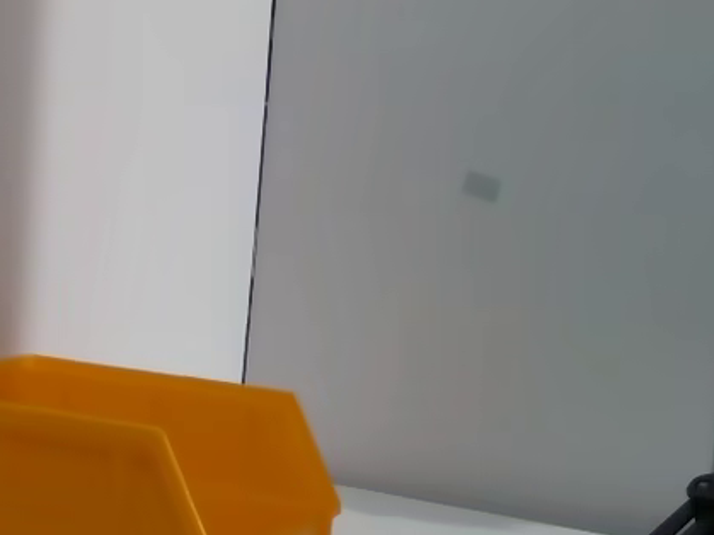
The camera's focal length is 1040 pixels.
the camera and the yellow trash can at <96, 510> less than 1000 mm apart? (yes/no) Yes
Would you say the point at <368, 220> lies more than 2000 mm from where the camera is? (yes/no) No
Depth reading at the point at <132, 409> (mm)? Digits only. 613
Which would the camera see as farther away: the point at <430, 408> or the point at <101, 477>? point at <430, 408>
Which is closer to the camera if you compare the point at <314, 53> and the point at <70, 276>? point at <70, 276>
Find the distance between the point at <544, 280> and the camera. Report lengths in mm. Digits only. 839
